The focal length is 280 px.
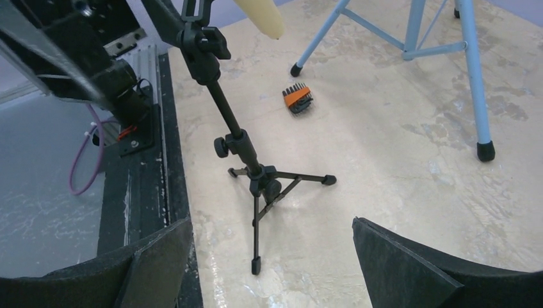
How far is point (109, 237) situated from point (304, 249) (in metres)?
0.30

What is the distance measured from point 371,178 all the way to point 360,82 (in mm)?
212

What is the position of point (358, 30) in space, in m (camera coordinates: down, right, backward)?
(-0.284, 0.184, -0.621)

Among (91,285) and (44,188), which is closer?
(91,285)

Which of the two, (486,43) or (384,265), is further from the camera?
(486,43)

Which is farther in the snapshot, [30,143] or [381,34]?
[30,143]

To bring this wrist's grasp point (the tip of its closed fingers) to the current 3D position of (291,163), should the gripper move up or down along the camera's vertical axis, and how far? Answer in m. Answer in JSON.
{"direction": "up", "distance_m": 0.026}

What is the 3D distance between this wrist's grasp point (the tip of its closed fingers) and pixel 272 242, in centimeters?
24.5

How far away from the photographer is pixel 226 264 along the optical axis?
37.4 cm

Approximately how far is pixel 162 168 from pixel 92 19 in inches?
11.48

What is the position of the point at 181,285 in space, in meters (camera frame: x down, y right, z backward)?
(0.172, -0.127, -0.369)

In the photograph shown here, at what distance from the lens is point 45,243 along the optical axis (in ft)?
1.47

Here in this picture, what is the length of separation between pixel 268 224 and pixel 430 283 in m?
0.33

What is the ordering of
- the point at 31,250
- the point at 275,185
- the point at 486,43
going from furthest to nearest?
the point at 486,43 > the point at 31,250 > the point at 275,185

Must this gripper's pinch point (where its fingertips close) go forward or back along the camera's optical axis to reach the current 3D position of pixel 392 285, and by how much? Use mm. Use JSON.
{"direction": "back", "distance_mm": 48}

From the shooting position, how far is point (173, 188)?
0.47 meters

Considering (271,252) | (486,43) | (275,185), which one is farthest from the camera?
(486,43)

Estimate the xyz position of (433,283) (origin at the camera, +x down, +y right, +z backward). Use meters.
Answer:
(0.034, 0.042, -0.073)

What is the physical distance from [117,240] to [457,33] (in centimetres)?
72.1

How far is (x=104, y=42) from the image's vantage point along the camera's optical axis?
10.38 inches

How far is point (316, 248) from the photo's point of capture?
36.1cm

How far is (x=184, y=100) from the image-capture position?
61.0 cm

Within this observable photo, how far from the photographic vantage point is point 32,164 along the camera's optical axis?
0.58 m

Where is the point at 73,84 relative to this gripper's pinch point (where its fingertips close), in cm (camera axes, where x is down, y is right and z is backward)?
(-9.7, -16.7, -8.3)

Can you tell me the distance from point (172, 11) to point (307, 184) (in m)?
0.29

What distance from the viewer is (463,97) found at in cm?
45.0

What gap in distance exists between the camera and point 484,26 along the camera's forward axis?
54.0cm
